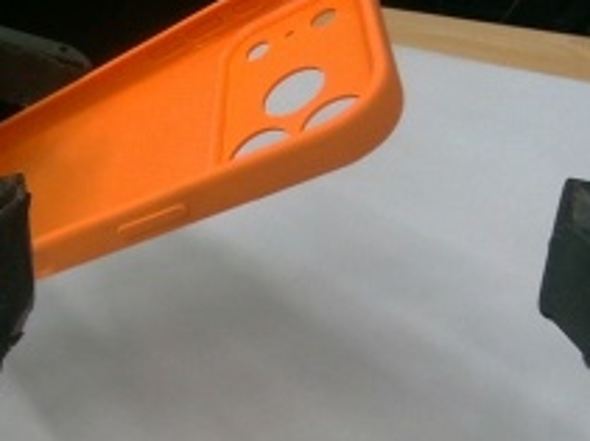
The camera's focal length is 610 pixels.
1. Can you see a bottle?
no
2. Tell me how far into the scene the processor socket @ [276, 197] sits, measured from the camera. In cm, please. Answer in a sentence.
I can't spot any processor socket.
3. camera to the raised orange phone case @ [194, 132] distance pls
In cm, please. Answer in a sentence.
The depth is 15.9 centimeters.
